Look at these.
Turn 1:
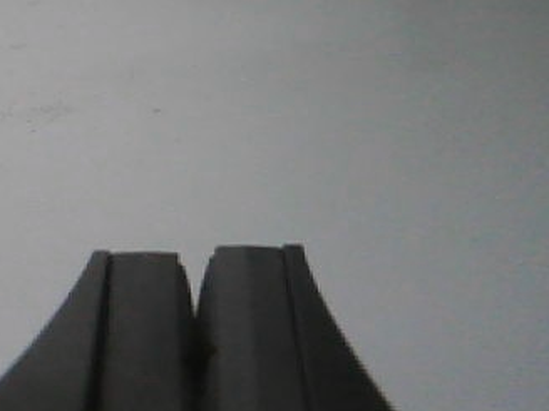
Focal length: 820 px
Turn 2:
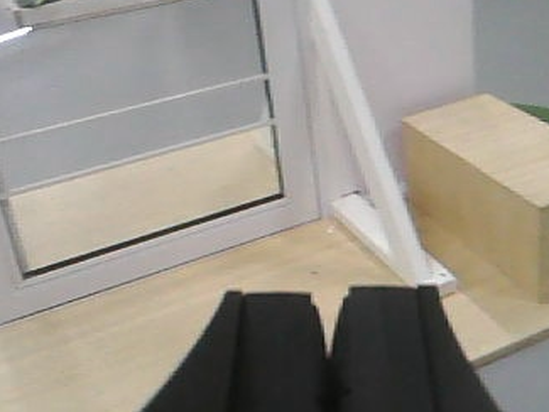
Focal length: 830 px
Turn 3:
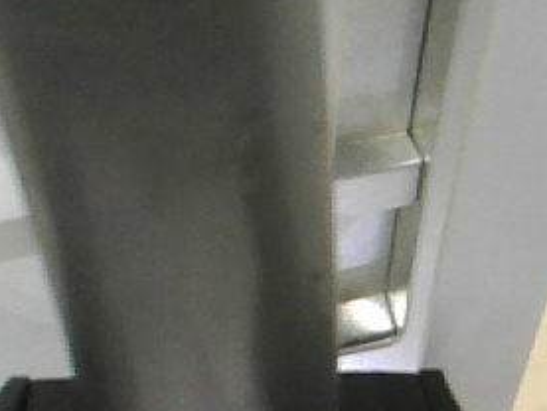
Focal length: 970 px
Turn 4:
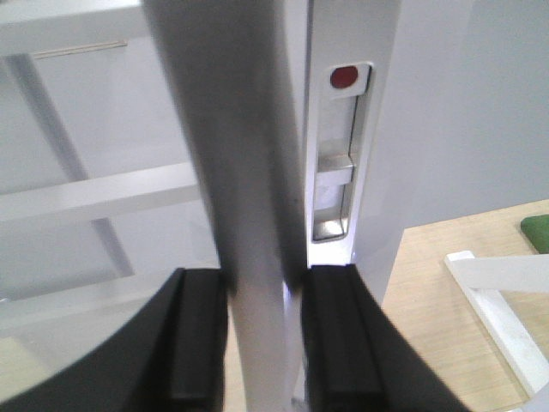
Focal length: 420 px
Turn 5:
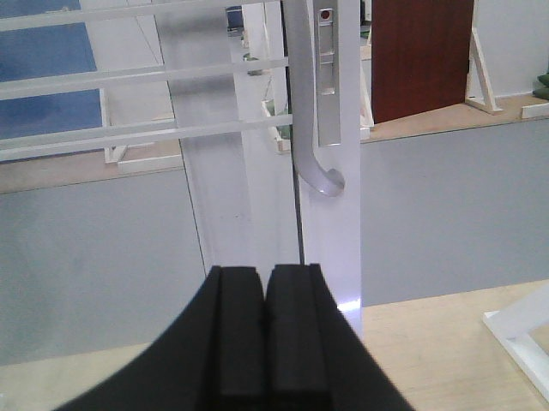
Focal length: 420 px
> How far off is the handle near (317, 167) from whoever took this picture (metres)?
About 0.47 meters
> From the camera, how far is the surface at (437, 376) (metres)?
About 1.10 meters
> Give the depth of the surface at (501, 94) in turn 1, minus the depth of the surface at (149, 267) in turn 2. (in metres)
0.41 meters
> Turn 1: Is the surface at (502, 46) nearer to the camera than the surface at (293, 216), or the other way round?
The surface at (293, 216)
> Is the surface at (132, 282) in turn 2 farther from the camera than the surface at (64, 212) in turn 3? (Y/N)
Y
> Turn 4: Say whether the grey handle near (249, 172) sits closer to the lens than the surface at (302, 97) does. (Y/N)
Y
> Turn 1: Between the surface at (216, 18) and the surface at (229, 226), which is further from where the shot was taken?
The surface at (216, 18)
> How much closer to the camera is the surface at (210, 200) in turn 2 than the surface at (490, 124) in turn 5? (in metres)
0.99 meters
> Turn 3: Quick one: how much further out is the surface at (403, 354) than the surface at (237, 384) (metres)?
About 0.19 meters
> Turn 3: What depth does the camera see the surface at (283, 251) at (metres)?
About 0.08 meters
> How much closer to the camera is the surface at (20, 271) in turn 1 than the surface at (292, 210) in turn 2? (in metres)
0.25 meters
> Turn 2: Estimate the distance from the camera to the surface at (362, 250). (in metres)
About 1.72 meters
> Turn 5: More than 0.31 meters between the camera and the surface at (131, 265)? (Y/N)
Y
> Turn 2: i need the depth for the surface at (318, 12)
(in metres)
About 1.65 meters
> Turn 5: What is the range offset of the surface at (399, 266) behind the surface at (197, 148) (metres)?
About 1.06 meters
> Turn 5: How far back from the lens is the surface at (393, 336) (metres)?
About 1.25 meters
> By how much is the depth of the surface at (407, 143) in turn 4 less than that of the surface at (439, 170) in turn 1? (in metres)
1.58 meters
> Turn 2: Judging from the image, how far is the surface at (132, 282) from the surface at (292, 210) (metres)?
About 0.37 meters
